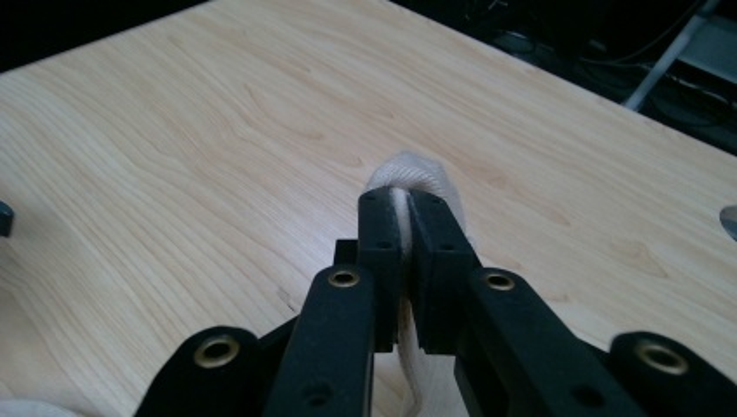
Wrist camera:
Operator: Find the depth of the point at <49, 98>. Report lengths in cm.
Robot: Approximately 30.6 cm.
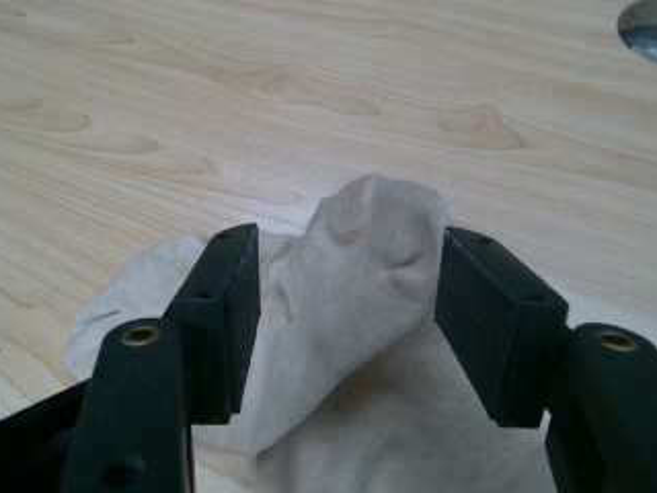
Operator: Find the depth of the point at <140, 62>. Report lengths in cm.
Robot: Approximately 25.2 cm.
